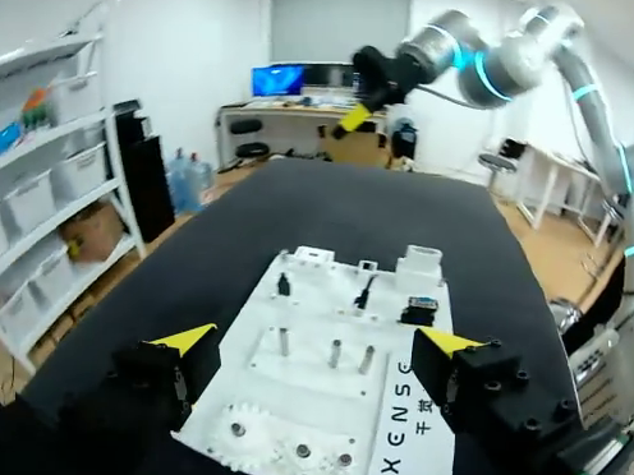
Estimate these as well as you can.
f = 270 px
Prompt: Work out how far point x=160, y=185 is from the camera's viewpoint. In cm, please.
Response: It's 160.1 centimeters away.

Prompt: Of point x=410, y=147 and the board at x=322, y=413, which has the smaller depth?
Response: I'd say the board at x=322, y=413.

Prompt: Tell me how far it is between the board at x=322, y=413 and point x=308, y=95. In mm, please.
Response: I'd say 3143 millimeters.

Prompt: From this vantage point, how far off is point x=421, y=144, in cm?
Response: Somewhere near 270.9 centimeters.

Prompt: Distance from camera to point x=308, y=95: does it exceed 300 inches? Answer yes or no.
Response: No

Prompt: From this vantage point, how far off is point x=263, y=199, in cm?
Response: Around 58.9 centimeters.

